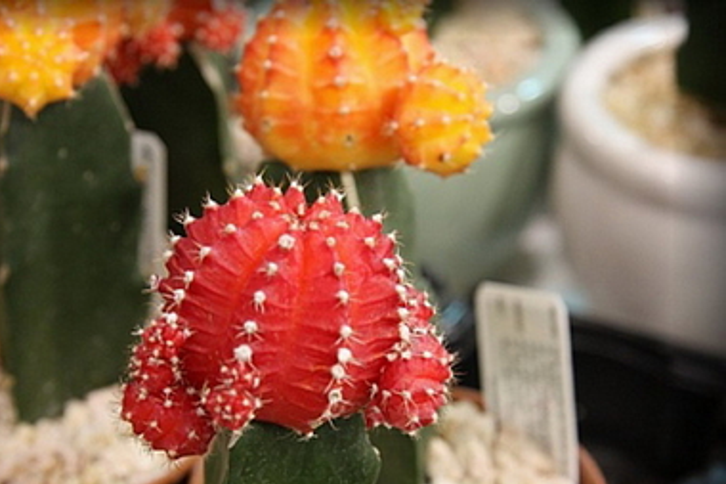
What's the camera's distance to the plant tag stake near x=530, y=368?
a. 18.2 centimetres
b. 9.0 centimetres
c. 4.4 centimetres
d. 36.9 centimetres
d. 36.9 centimetres
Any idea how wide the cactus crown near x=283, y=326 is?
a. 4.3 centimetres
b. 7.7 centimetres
a. 4.3 centimetres
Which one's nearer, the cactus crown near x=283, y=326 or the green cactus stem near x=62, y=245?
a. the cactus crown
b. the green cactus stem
a. the cactus crown
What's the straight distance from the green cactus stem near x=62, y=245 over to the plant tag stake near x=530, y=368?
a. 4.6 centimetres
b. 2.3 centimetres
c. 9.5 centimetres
c. 9.5 centimetres
